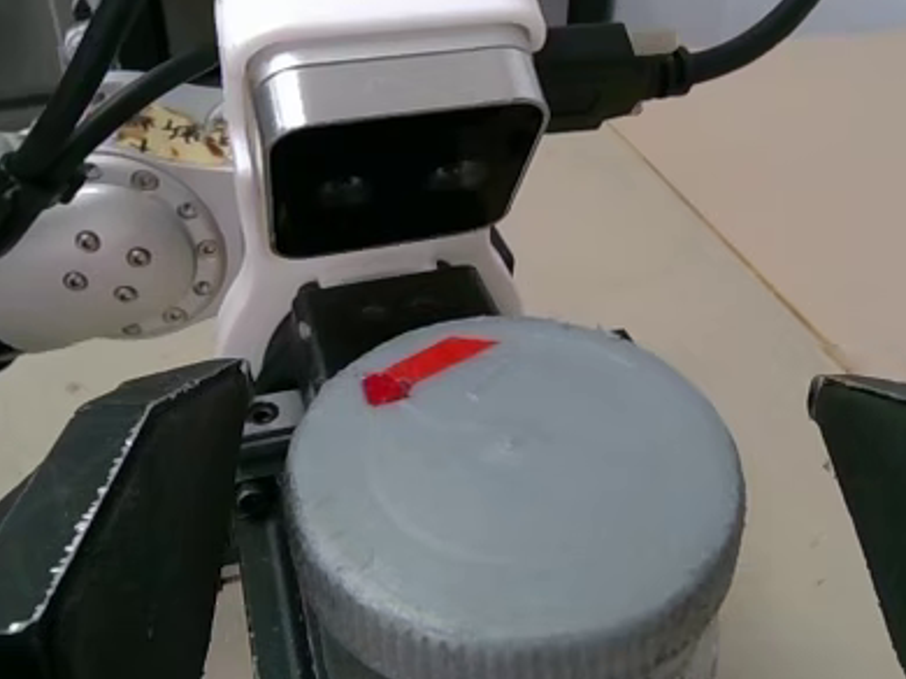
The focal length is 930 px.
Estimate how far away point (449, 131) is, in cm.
13.3
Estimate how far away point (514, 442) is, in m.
0.10
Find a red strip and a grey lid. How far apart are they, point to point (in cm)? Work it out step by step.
Red strip: at (389, 387), depth ≈ 10.3 cm
Grey lid: at (516, 533), depth ≈ 8.6 cm
Difference in the image plane ≈ 1.8 cm
Depth difference = 10.3 - 8.6 = 1.7 cm
Distance = √(difference in the image plane² + depth difference²) = √(1.8² + 1.7²) = 2.5 cm
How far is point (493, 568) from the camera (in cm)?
8.2
